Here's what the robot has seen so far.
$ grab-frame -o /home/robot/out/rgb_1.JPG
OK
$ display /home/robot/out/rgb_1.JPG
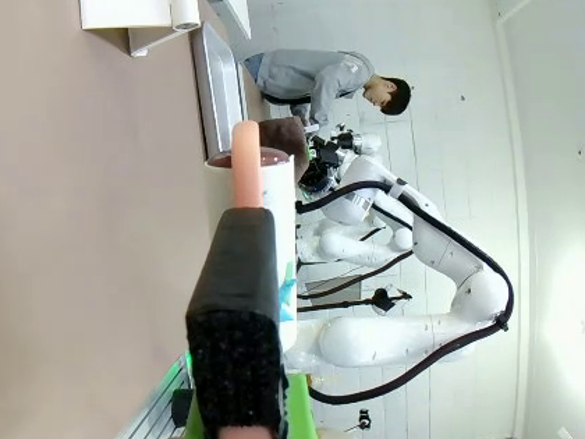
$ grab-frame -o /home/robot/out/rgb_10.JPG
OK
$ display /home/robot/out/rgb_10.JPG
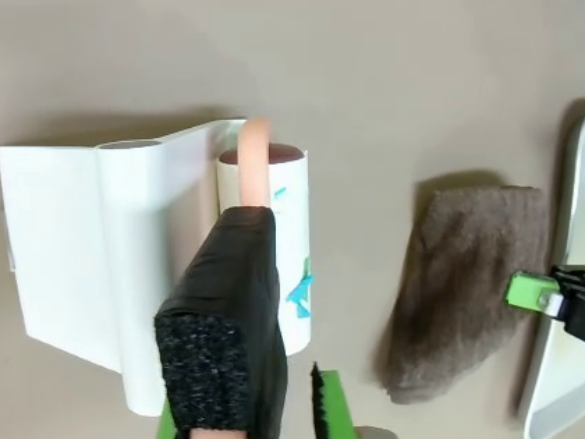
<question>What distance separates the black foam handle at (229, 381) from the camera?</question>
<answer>I'd estimate 0.10 metres.</answer>
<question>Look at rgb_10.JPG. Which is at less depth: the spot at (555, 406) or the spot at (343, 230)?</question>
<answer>That would be the spot at (343, 230).</answer>
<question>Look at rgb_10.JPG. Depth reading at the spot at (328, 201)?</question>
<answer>Depth: 0.32 metres.</answer>
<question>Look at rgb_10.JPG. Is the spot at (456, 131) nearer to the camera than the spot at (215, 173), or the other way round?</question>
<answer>The spot at (215, 173) is in front.</answer>
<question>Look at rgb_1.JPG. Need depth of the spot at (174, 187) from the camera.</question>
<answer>About 0.64 metres from the camera.</answer>
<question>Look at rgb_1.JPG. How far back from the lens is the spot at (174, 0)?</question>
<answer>Maybe 0.44 metres.</answer>
